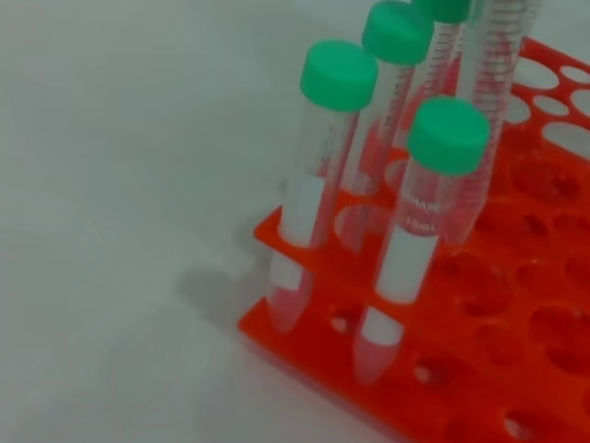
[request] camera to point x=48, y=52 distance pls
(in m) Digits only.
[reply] 0.419
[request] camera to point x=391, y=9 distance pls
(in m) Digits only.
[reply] 0.257
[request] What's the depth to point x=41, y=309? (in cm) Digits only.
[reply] 30.3
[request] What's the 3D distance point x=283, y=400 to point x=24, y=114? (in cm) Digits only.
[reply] 18.0
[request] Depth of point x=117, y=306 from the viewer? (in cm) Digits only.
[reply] 31.0
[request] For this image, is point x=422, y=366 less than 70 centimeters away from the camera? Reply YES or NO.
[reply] YES
